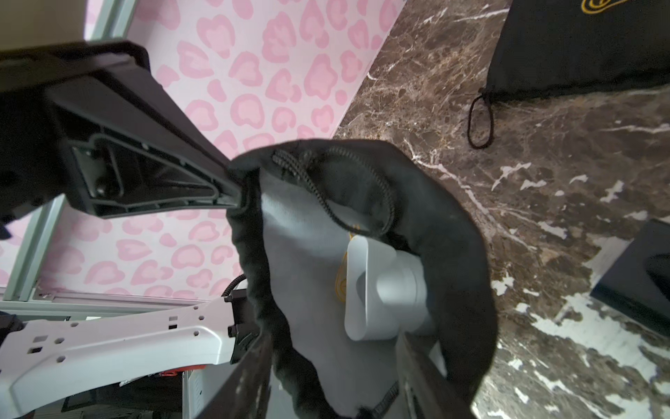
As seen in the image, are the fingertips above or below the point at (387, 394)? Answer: above
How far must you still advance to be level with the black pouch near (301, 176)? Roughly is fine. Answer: 0.05 m
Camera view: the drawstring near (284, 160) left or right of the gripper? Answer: left
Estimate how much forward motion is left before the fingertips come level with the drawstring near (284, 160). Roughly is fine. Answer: 0.05 m
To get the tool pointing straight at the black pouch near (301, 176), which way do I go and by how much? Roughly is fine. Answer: 0.02 m to the left; 0.05 m up
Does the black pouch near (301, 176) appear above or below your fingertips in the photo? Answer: above
